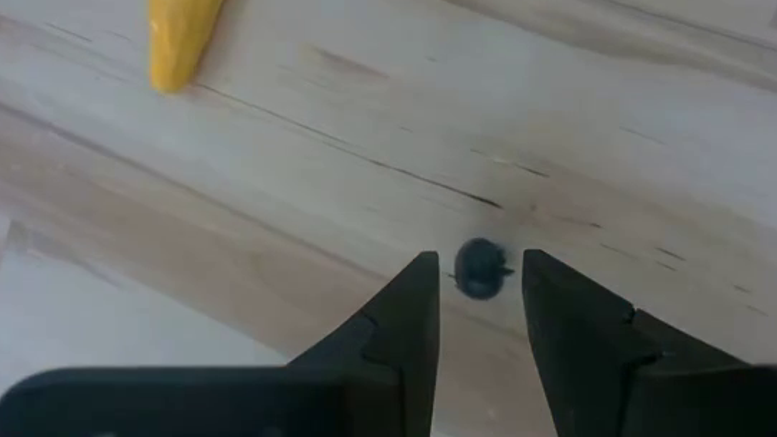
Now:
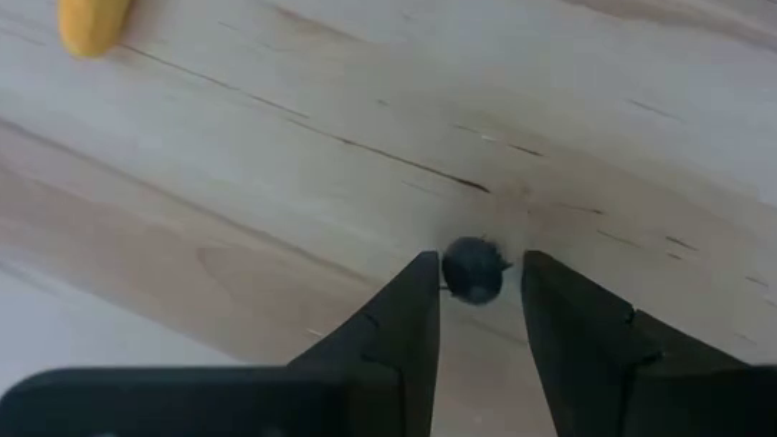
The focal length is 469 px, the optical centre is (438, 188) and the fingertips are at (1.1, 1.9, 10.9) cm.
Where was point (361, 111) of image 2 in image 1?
[391, 137]
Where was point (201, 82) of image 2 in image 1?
[257, 113]
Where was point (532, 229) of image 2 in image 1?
[537, 240]
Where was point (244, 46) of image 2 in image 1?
[295, 83]
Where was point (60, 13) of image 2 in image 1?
[151, 59]
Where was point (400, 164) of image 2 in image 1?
[423, 182]
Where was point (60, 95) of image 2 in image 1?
[143, 123]
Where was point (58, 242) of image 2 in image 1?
[132, 247]
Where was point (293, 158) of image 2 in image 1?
[331, 177]
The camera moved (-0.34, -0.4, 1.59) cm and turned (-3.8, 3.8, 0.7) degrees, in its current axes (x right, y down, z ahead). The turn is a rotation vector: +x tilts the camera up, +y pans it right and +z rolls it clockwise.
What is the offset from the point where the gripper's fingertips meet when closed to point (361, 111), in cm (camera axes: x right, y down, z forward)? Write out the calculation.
Same point in image 1: (391, 137)
Lens distortion: small
Without the rotation = (391, 137) rotated by (3.8, -3.8, -0.7) degrees = (358, 105)
Parallax in y = 105 - 111 = -6 px, too small to triangulate
Depth by eye ≈ 10.6 cm
Right of the camera = (x - centre x) · depth / focal length = (361 - 438) · 10.6 / 469 = -1.7 cm
Down from the camera = (y - centre y) · depth / focal length = (111 - 188) · 10.6 / 469 = -1.7 cm
Offset = (right, down, depth) - fingertips = (-1.7, -1.7, 10.6) - (1.1, 1.9, 10.9) = (-2.8, -3.6, -0.3) cm
Between the fingers? no
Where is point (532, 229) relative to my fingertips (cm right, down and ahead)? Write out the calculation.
Same point in image 1: (537, 240)
Lens distortion: small
Without the rotation = (537, 240) rotated by (3.8, -3.8, -0.7) degrees = (505, 207)
Parallax in x = 505 - 532 = -27 px
Pixels from centre = 505 - 438 = 67 px
Depth = (focal length · move right - pixels from centre · move ahead) / parallax = (469 · (-0.34) - 67 · 1.59) / (-27) = (-159.46 - 106.53) / (-27) = -265.99 / (-27) = 9.9 cm
Right of the camera = (x - centre x) · depth / focal length = (532 - 438) · 9.9 / 469 = 2.0 cm
Down from the camera = (y - centre y) · depth / focal length = (229 - 188) · 9.9 / 469 = 0.9 cm
Offset = (right, down, depth) - fingertips = (2.0, 0.9, 9.9) - (1.1, 1.9, 10.9) = (0.9, -1.0, -1.0) cm
Between the fingers? maybe
